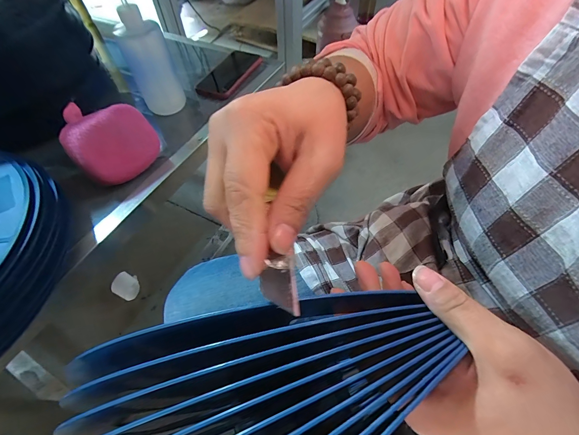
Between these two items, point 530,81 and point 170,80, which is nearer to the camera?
point 530,81

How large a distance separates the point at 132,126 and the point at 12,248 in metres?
0.220

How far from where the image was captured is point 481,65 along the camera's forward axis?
0.706ft

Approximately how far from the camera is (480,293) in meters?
0.254

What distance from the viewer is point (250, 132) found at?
0.134m

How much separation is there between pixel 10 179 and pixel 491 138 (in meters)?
0.506

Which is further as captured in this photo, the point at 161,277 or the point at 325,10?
the point at 325,10

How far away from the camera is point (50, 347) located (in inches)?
28.05

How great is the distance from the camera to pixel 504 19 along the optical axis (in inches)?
7.66

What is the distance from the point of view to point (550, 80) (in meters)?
0.177

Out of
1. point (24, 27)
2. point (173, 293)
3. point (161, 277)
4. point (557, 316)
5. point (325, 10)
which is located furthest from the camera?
point (325, 10)

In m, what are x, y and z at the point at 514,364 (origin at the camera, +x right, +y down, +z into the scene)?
(0.100, 0.066, 0.128)

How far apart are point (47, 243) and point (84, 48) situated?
393 mm

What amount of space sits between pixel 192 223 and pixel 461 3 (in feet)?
2.817

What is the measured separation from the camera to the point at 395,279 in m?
0.206

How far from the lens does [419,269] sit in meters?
0.165

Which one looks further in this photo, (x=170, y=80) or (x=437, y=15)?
(x=170, y=80)

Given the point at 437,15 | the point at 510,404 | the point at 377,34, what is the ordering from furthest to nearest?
the point at 377,34, the point at 437,15, the point at 510,404

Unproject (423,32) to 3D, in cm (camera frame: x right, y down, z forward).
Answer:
(11.6, -15.9, 24.9)

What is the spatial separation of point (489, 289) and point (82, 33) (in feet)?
2.390

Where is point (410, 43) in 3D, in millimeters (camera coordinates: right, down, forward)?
(109, -155, 258)

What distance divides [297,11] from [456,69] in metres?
0.950

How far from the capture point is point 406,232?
0.331 m
